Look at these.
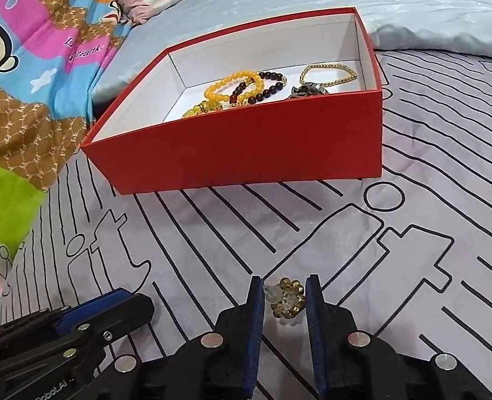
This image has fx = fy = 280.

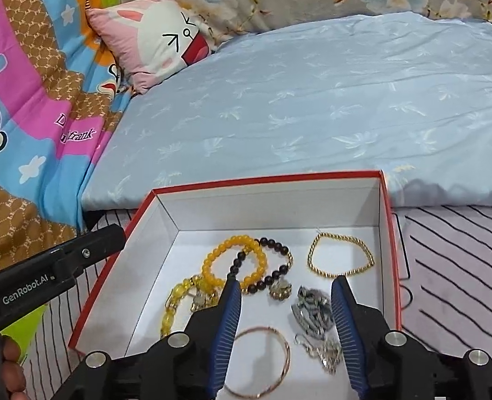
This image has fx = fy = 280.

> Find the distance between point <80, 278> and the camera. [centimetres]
Roughly 32.8 centimeters.
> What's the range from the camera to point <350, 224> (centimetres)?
That's 25.4 centimeters.
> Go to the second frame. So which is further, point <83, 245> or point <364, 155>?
That's point <364, 155>.
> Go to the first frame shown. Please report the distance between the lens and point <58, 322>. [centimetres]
The depth is 13.5 centimeters.
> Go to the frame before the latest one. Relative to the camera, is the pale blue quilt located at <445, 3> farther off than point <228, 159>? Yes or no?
yes
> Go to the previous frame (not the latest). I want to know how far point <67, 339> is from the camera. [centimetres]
I'd estimate 10.0 centimeters.
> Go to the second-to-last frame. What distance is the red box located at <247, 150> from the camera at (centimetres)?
Roughly 17.8 centimeters.
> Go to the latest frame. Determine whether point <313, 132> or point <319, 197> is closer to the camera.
Point <319, 197> is closer to the camera.
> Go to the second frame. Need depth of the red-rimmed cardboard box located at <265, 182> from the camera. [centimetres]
It's about 25.1 centimeters away.
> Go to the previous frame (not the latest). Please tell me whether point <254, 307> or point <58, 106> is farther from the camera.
The farther one is point <58, 106>.
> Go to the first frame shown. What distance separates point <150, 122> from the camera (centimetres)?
Its depth is about 29.8 centimeters.
